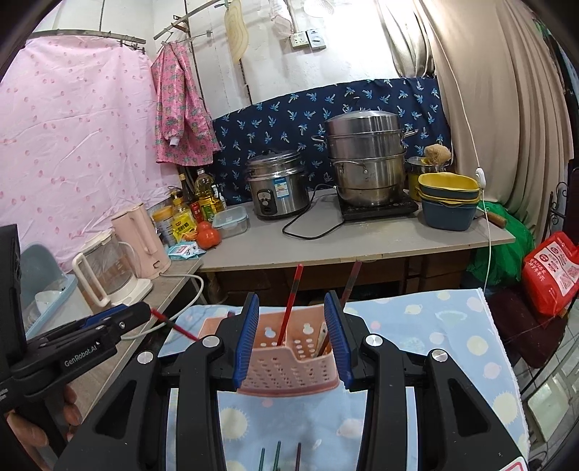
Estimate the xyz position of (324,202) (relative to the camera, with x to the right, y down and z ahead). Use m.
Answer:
(0.151, -0.188, 1.007)

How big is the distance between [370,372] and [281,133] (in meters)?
1.11

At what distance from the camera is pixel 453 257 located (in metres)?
0.65

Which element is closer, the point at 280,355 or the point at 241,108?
the point at 280,355

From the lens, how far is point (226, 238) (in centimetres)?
86.9

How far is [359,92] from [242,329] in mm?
1101

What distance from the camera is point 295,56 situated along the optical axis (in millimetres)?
876

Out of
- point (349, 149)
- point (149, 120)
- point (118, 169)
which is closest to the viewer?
point (349, 149)

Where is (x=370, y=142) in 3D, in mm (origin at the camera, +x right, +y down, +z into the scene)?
(250, -317, 626)

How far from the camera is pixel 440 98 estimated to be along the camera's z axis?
2.314ft

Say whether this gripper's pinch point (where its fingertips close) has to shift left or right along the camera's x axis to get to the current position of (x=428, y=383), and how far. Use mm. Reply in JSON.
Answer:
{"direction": "right", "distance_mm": 46}

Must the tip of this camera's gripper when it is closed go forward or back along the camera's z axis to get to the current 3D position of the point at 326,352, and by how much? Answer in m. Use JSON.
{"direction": "forward", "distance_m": 0.160}

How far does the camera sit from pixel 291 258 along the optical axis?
64.7cm

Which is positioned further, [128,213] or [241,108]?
[241,108]

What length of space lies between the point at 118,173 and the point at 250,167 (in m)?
0.60

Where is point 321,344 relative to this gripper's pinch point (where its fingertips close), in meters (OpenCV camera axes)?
(0.044, 0.113, 0.179)

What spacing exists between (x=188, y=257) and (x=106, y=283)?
1.020ft

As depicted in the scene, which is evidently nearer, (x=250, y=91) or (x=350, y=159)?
(x=350, y=159)

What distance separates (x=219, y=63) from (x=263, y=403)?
1.49m

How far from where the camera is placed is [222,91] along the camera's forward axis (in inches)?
40.03

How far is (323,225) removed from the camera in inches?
31.17

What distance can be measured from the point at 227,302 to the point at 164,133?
2.805ft

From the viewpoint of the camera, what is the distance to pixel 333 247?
65.5 cm

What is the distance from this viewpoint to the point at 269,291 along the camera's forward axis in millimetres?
861

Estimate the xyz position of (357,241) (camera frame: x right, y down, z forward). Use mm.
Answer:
(199, -5, 649)

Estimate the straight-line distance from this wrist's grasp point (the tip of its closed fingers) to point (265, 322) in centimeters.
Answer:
20.6

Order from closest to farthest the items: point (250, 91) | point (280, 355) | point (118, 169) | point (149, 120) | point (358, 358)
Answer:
1. point (358, 358)
2. point (280, 355)
3. point (118, 169)
4. point (149, 120)
5. point (250, 91)
